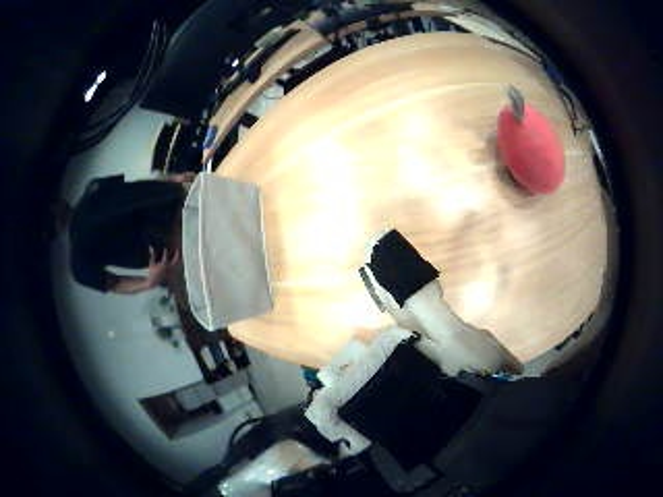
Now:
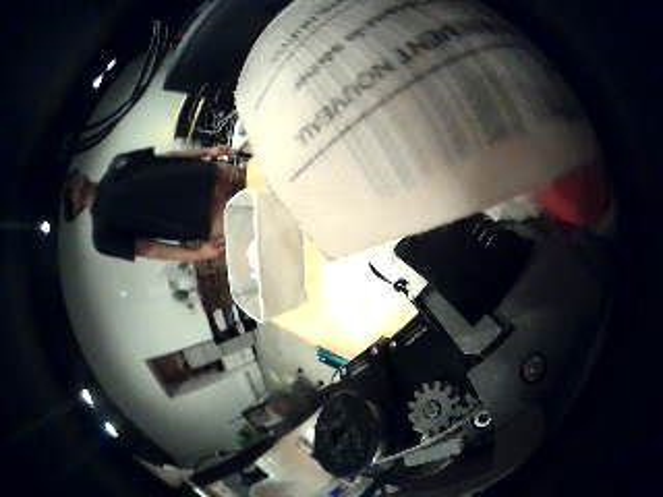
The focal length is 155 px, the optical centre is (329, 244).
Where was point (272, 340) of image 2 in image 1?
[268, 374]
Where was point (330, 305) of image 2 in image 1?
[300, 303]
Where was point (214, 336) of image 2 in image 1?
[205, 376]
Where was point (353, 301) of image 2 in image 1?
[324, 288]
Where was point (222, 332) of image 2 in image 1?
[213, 371]
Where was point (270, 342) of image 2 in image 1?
[267, 377]
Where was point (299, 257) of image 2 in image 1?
[256, 249]
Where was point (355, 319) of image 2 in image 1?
[332, 315]
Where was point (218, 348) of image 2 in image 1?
[211, 389]
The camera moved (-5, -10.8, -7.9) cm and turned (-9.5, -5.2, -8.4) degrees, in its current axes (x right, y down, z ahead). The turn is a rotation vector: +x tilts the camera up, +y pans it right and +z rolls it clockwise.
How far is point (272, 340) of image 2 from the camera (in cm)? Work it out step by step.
In image 1: (268, 374)
Lens distortion: too large to triangulate
Depth ≈ 220.0 cm
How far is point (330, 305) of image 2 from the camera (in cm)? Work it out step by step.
In image 1: (300, 303)
Lens distortion: small
With the camera's turn undone = (300, 303) rotated by (9.5, 5.2, 8.4) degrees = (309, 271)
Disparity in y = 271 − 305 = -34 px
Pixels from centre = 271 − 244 = 27 px
Depth = (focal length × move down − pixels from centre × move ahead) ÷ disparity = (155 × (-10.8) − 27 × (-7.9)) ÷ (-34) = (-1674 − (-213.3)) ÷ (-34) = -1460.7 ÷ (-34) = 43.0 cm
